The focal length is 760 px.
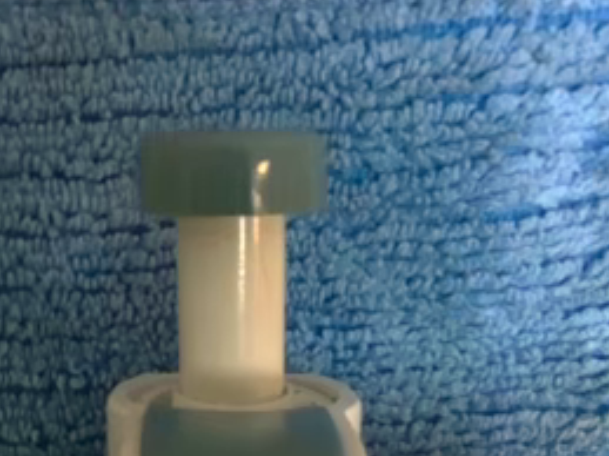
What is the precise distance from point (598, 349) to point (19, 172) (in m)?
0.083

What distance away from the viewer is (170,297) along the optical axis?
0.338 ft

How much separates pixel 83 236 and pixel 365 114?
0.134 feet

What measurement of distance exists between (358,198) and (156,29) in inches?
1.37

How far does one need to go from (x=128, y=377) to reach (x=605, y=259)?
0.218 feet

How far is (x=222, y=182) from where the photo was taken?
3.10 inches

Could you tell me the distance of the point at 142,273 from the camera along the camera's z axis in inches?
4.02

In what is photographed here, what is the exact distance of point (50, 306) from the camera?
0.101 metres

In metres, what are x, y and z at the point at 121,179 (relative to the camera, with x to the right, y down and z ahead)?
(-0.025, -0.006, 0.101)

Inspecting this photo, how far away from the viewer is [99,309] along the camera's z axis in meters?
0.102

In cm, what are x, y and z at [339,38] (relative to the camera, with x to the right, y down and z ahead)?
(0.4, -2.4, 10.2)

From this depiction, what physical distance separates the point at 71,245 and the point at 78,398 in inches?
0.84

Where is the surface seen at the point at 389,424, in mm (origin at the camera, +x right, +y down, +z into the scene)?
(12, 28, 108)

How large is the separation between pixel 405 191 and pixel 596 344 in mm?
34

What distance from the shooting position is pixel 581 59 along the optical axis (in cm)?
10.3

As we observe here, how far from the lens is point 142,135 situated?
101 mm

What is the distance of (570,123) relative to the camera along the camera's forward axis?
105 millimetres

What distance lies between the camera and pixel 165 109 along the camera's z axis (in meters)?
0.102
